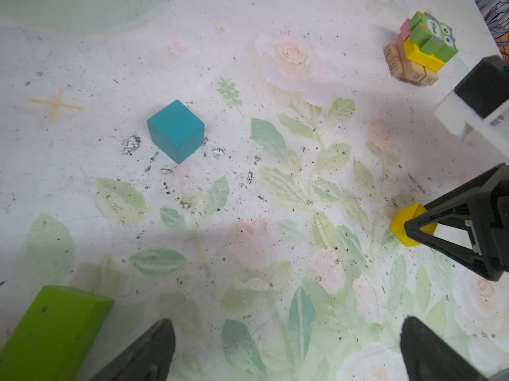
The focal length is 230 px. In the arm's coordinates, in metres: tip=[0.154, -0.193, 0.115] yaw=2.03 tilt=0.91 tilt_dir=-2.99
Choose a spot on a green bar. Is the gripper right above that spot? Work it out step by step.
Green bar: pixel (36, 352)
Going straight down, the gripper lands at: (238, 319)
Error right in the image ≈ -0.109 m
Error up in the image ≈ -0.011 m
Image right, in the arm's axes = (cos(yaw), sin(yaw)) = (cos(2.03), sin(2.03)) = (-0.443, 0.896)
Image up, in the arm's axes = (-sin(yaw), cos(yaw)) = (-0.896, -0.443)
Move = error right × image right + error up × image up = -0.109 × (-0.443, 0.896) + (-0.011) × (-0.896, -0.443) = (0.058, -0.093) m
Target = tip + move = (0.154, -0.193) + (0.058, -0.093) = (0.212, -0.286) m
Length of the move = √(0.058² + (-0.093)²) = 0.110 m
Lined up (within 0.02 m)? 0.110 ≥ 0.02, so no
